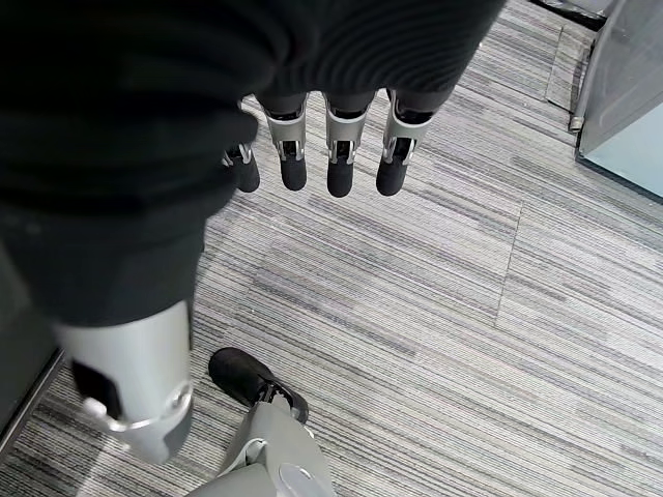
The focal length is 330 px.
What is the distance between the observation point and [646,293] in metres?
0.661

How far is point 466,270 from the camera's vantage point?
64.2 centimetres

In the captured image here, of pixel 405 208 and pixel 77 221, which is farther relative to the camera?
pixel 405 208

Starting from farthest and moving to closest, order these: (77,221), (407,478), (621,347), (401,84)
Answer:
(621,347)
(407,478)
(401,84)
(77,221)

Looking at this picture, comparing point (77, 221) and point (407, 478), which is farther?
point (407, 478)

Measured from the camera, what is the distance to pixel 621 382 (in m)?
0.599

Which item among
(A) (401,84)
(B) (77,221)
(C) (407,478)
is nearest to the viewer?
(B) (77,221)

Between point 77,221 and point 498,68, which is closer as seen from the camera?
point 77,221

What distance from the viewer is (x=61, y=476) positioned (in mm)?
483

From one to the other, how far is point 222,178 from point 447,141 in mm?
774

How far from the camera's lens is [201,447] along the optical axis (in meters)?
0.516

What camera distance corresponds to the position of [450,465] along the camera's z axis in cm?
53.8

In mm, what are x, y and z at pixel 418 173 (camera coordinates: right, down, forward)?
(220, -196, 701)

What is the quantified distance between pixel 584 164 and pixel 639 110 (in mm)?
143

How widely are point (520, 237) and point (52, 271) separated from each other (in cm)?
77.1

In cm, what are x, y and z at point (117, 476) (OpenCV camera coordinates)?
(-29.8, 32.1, 49.2)

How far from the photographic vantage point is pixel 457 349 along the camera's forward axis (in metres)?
0.593

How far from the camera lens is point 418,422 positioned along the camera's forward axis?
21.76 inches

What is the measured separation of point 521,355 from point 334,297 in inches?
14.15

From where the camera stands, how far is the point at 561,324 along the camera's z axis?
62.4 cm

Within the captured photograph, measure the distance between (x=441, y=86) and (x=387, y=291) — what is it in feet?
1.714

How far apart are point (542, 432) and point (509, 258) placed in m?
0.317

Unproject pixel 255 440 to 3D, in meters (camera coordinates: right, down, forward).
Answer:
(-0.053, 0.156, 0.290)
